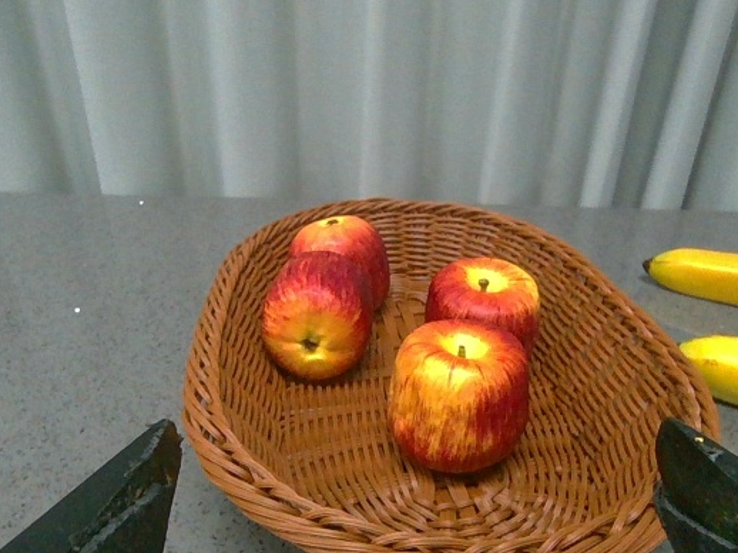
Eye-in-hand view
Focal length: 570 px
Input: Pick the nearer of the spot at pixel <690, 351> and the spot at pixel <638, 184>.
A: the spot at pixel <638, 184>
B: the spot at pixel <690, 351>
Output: B
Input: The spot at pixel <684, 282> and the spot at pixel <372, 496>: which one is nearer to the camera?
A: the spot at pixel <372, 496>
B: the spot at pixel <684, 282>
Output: A
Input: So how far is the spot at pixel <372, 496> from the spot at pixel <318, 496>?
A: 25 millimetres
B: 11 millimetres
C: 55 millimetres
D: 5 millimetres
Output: A
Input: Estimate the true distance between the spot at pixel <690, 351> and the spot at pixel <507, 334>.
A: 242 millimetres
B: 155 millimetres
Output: B
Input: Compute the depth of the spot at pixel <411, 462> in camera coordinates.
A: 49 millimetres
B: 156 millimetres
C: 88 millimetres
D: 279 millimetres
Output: D
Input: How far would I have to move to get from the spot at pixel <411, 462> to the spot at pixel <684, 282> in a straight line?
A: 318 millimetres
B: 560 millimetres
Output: A
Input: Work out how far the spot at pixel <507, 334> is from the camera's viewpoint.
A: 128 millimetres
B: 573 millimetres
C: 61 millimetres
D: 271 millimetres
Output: D
